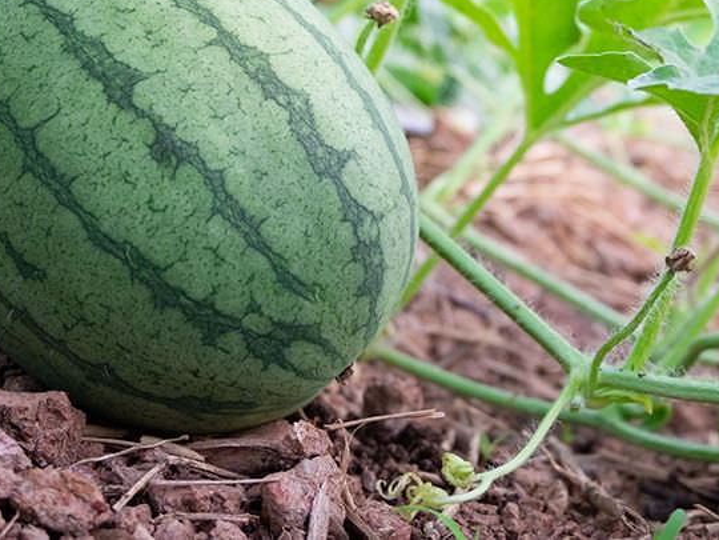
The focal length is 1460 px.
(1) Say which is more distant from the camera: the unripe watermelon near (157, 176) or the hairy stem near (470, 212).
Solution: hairy stem
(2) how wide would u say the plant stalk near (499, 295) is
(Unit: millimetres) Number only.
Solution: 8
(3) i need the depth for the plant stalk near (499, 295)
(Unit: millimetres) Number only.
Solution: 578
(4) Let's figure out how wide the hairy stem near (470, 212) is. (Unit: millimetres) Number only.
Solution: 6
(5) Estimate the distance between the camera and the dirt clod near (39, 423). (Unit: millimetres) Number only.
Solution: 508
